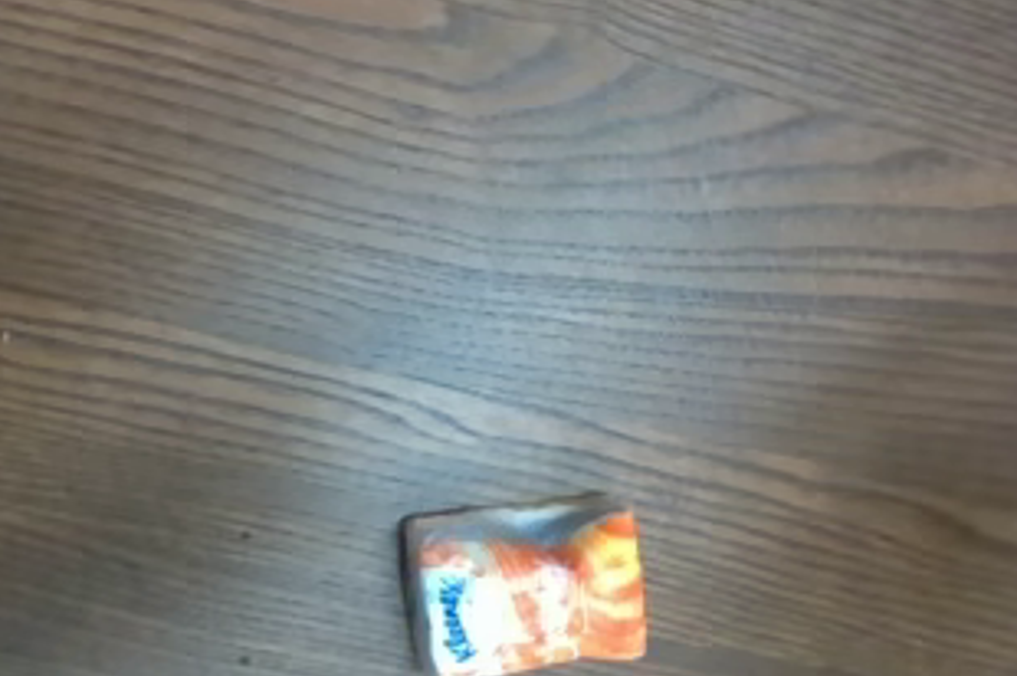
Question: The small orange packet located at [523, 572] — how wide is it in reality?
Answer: 7.4 cm.

